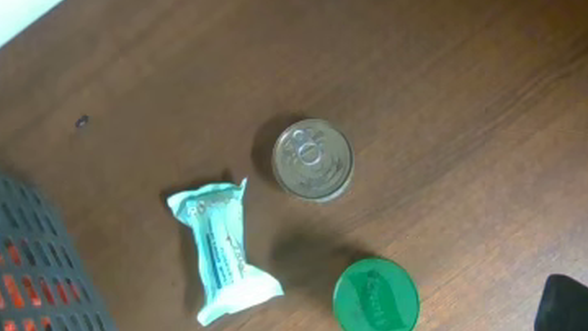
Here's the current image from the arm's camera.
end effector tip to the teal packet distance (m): 0.38
